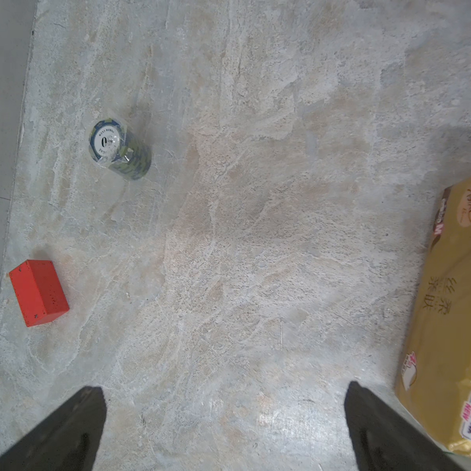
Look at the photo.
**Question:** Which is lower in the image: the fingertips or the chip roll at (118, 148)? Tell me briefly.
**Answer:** In the image, the fingertips appear lower than the chip roll at (118, 148).

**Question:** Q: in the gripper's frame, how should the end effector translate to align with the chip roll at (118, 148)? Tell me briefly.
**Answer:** I'd say 9.4 centimeters to the left and 5.6 centimeters up.

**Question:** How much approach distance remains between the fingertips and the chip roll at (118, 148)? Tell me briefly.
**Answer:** Approximately 17.6 centimeters.

